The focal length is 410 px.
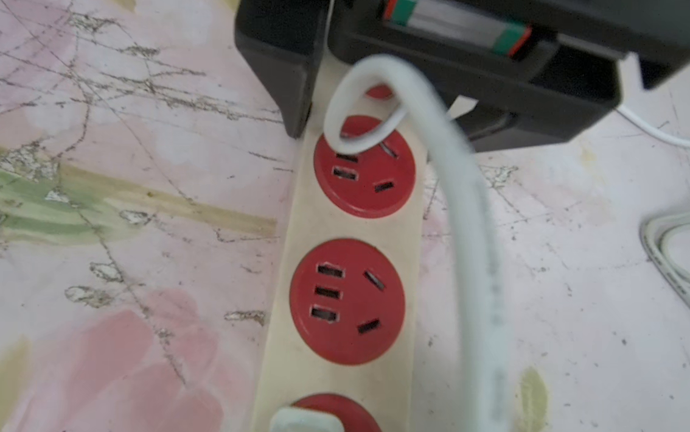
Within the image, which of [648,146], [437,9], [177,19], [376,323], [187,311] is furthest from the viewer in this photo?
[648,146]

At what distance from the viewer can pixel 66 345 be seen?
0.128m

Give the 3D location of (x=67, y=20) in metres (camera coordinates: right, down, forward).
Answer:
(-0.120, -0.078, 0.167)

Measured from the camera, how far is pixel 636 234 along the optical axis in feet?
0.720

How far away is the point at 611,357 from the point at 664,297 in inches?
1.82

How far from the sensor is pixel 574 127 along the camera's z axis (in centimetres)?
11.3

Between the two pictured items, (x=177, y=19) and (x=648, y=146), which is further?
(x=648, y=146)

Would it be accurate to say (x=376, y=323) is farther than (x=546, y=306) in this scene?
No

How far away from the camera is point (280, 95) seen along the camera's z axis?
0.405 feet

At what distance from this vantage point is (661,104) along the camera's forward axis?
259 millimetres

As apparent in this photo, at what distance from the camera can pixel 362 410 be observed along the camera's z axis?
0.111m

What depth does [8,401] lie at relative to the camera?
11.8cm

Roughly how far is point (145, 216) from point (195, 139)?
0.121 ft

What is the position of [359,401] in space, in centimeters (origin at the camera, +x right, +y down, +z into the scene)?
(0.4, 4.8, 11.2)

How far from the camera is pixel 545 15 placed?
8.6cm

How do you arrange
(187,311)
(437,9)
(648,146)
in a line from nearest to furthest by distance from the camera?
(437,9) → (187,311) → (648,146)

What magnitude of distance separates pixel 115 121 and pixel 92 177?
0.024 metres

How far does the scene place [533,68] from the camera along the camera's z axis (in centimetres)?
9.7

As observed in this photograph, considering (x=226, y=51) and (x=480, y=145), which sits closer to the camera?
(x=480, y=145)

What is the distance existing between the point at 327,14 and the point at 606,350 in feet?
0.585

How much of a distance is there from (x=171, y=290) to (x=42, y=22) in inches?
4.81

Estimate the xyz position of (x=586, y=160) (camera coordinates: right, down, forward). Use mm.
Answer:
(123, -26, 227)

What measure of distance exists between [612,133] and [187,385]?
24.3 cm
